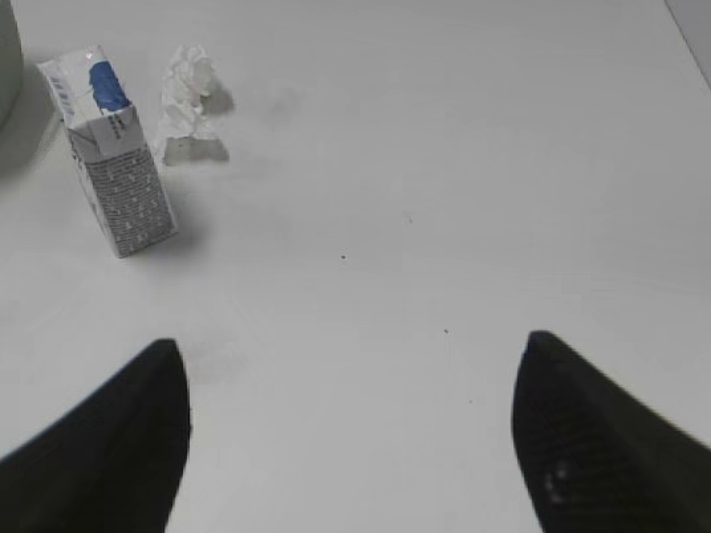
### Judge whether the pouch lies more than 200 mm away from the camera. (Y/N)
No pouch in view, so I can't say.

### Does this frame include the milk? (Y/N)
Y.

### The point at x=31, y=485 or the point at x=438, y=167, which one's closer?
The point at x=31, y=485.

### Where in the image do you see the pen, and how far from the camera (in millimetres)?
The camera can't see the pen from here.

